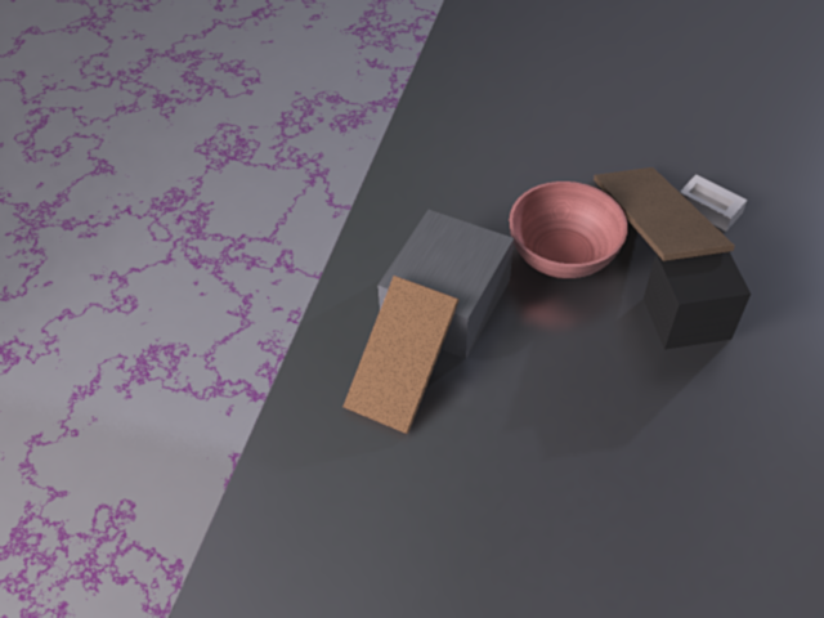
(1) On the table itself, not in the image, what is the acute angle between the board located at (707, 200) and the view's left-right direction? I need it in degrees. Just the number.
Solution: 41
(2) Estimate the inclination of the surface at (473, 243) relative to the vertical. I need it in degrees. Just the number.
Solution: 90
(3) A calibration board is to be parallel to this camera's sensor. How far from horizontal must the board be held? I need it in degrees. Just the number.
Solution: 38
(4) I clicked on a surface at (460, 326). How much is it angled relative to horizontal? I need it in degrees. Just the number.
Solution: 90
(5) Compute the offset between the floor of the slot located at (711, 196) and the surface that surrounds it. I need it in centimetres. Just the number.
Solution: 1
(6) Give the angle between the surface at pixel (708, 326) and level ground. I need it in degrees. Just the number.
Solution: 90
